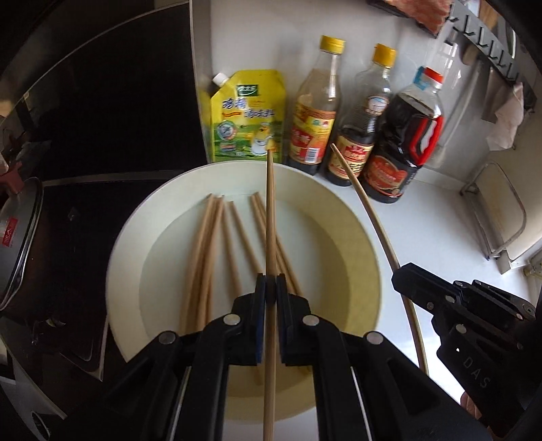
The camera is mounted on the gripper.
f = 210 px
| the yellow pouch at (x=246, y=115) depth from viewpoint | 31.6 centimetres |
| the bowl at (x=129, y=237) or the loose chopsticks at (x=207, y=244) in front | The bowl |
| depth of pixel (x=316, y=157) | 32.4 centimetres |
